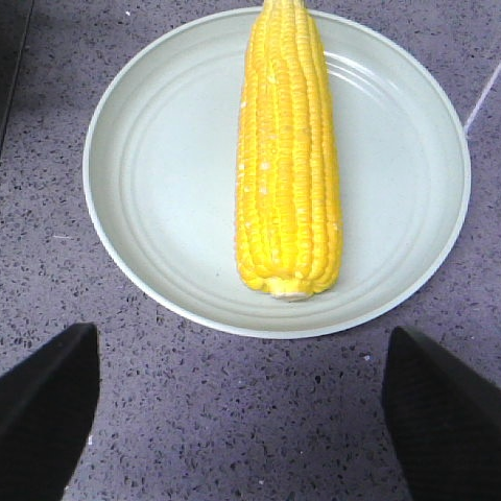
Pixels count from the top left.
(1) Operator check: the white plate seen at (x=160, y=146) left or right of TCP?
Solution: left
